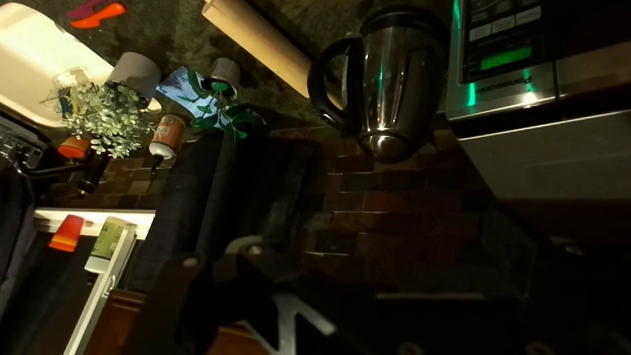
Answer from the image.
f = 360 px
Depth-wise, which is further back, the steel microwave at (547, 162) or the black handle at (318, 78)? The black handle.
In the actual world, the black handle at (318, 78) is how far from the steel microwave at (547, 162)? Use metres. 0.346 m.
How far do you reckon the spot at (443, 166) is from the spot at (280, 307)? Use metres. 0.713 m.
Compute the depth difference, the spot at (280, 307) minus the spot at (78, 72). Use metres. -1.253 m.
